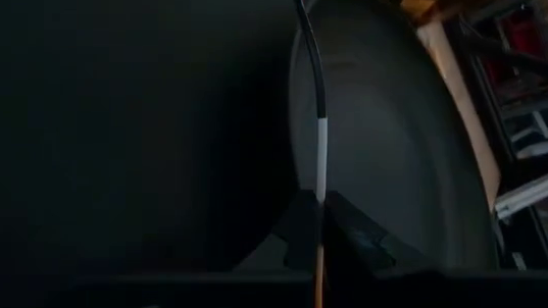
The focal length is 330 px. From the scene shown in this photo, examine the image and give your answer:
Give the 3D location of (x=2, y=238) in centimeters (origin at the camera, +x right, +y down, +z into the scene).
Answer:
(-7.1, 2.2, 9.0)

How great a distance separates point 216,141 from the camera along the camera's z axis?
0.474ft

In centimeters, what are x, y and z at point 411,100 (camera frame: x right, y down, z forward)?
(11.7, -4.5, 27.3)

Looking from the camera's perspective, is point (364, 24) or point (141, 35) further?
point (364, 24)

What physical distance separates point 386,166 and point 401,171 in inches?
0.88

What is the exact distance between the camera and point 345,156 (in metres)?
0.201

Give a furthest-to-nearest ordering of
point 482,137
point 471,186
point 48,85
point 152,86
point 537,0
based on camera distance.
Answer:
point 537,0 → point 482,137 → point 471,186 → point 152,86 → point 48,85

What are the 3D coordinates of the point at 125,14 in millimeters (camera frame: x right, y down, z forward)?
(-58, -54, 131)

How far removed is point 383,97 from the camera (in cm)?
25.3

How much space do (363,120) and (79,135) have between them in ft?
0.572

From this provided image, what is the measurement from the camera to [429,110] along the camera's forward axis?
0.923ft

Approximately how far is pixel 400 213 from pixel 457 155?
102 mm

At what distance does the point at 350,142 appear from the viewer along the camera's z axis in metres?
0.209

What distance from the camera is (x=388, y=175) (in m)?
0.233

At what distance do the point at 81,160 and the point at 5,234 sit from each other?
0.090 feet

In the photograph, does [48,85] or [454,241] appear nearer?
[48,85]

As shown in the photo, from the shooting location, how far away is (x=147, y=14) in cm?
13.7

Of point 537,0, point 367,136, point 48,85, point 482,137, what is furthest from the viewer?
point 537,0

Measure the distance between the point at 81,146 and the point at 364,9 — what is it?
0.664ft

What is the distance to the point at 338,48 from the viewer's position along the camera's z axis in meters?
0.219

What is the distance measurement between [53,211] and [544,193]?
0.561 m

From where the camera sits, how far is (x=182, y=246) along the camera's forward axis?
122 millimetres

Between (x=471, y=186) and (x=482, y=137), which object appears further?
(x=482, y=137)
